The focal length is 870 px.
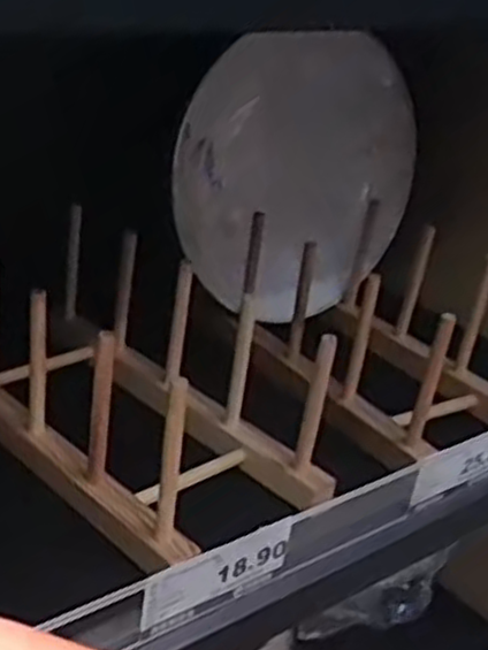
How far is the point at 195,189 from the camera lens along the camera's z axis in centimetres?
66.2

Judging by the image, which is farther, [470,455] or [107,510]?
[470,455]

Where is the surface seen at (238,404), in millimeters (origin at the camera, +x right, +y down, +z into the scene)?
(-4, 49, 533)

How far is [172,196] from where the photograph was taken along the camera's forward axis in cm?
61.2

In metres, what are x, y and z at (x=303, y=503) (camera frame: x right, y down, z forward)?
(0.034, 0.104, 0.505)

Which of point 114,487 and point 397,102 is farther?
point 397,102

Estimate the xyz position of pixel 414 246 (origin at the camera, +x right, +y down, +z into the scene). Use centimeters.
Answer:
(12.4, -5.6, 66.3)

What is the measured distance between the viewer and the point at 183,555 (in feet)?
1.408

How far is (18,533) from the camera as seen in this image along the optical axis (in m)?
0.560

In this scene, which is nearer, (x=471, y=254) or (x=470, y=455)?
(x=470, y=455)

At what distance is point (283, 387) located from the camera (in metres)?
0.616

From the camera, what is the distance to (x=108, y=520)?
0.453 meters

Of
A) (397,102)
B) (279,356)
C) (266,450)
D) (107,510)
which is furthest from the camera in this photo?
(397,102)

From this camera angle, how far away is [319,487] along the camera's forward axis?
50.3 cm

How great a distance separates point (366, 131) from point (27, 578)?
1.363 ft

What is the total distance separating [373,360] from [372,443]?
12.8 centimetres

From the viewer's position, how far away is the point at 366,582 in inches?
28.46

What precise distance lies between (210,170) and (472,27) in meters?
0.220

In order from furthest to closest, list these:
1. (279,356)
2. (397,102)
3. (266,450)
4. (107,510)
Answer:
1. (397,102)
2. (279,356)
3. (266,450)
4. (107,510)

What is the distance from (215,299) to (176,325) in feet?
0.316

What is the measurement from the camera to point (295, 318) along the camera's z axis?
63.1 cm

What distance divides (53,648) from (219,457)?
252 millimetres

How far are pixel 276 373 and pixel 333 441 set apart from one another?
6.7 cm
